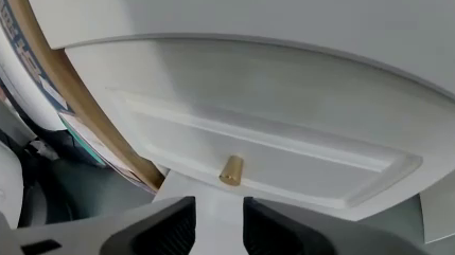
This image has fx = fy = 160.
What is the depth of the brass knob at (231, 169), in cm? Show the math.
Actual size ≈ 2.7 cm
Edges: (229, 185), (233, 155)
Apparent size = sqrt((233 - 229)^2 + (185 - 155)^2) = 30 px
Depth = focal length * actual size / apparent size = 160 * 2.7 / 30 = 14.4 cm
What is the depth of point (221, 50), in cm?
7.4
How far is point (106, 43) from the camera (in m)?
0.097
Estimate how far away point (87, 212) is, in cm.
46.4
